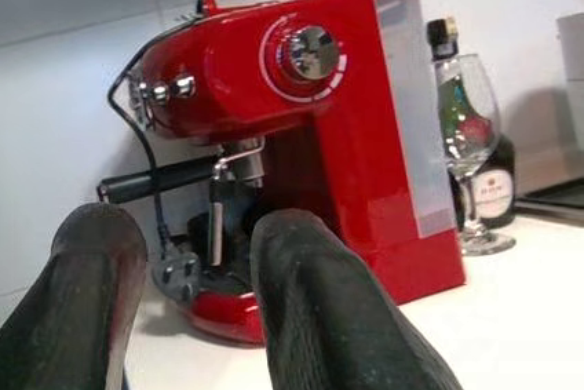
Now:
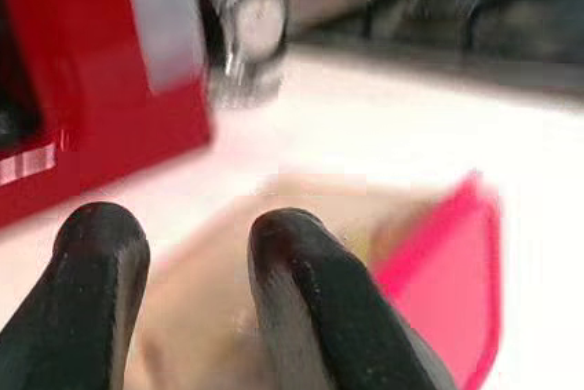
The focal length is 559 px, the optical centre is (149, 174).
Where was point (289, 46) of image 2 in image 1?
[517, 211]
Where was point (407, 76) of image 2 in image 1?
out of view
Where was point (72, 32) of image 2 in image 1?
[368, 197]
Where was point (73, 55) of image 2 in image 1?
[368, 212]
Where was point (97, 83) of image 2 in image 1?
[382, 231]
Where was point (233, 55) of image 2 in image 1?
[470, 216]
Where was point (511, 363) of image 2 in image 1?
out of view
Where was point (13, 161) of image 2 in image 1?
hidden
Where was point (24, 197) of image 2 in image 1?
hidden
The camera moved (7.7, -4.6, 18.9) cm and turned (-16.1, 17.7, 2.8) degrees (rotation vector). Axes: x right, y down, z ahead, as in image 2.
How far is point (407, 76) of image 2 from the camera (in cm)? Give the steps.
Match in image 1: out of view, so can't triangulate
Estimated depth ≈ 43.3 cm
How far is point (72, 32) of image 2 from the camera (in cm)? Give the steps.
Match in image 1: (368, 197)
Lens distortion: small
Without the rotation = (368, 197) rotated by (16.1, -17.7, -2.8) degrees = (185, 34)
Disparity in x = 185 - 72 = 113 px
Pixels from centre = 185 - 149 = 36 px
Depth = (focal length · move right - pixels from centre · move ahead) / disparity = (559 · 7.7 - 36 · 18.9) / 113 = (4304.3 - 680.4) / 113 = 3623.9 / 113 = 32.1 cm
